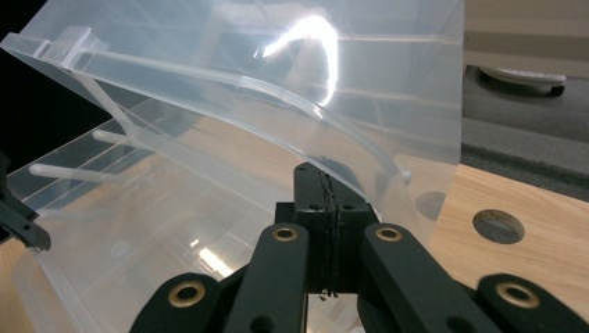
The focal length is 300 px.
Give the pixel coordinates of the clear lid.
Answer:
[278,97]

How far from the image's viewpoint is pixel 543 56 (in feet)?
3.440

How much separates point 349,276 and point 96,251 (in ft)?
1.271

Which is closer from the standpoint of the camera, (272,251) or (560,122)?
(272,251)

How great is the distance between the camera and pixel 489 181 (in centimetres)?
38.9

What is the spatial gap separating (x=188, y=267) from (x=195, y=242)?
0.030 metres

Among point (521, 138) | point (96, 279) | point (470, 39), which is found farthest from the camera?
point (521, 138)

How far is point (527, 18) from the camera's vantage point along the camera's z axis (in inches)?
40.33

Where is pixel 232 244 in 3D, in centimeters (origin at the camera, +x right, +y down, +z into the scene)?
(-7.0, 9.0, 34.6)

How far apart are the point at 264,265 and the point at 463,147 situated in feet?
4.855

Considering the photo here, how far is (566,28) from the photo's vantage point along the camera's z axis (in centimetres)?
97.5

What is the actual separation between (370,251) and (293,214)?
0.090 feet

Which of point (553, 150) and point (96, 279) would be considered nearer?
point (96, 279)

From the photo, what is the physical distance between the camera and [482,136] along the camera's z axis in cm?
135.9

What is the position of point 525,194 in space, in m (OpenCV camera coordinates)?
(0.281, 0.035, 0.363)

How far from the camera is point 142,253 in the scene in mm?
359

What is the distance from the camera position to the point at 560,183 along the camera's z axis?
1.092 meters

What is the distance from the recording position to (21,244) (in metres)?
0.457
